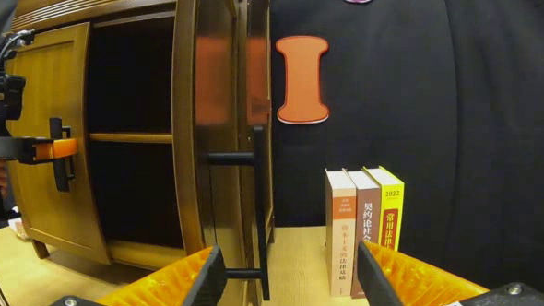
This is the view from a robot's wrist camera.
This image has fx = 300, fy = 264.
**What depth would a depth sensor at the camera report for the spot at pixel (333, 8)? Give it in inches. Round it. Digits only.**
33

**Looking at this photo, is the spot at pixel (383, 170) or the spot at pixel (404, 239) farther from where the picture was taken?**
spot at pixel (404, 239)

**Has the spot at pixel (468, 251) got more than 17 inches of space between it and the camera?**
yes

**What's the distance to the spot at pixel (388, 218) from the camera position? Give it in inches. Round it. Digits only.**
19

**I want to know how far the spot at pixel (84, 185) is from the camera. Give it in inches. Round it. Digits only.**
18

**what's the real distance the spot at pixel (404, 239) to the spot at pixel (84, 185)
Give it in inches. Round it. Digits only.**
39

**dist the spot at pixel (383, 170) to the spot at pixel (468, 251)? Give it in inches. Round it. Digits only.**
26

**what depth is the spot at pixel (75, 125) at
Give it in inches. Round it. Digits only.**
18

